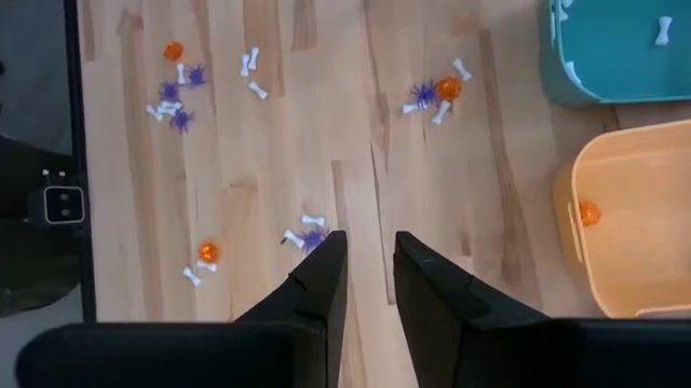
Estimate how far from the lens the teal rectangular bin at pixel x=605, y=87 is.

0.319 m from the camera.

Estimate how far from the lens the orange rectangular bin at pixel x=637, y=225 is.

0.310 m from the camera.

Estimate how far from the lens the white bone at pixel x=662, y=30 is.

0.310 m from the camera.

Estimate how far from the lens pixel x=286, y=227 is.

0.384 m from the camera.

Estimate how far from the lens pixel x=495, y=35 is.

0.345 m from the camera.

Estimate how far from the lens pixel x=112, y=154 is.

0.435 m from the camera.

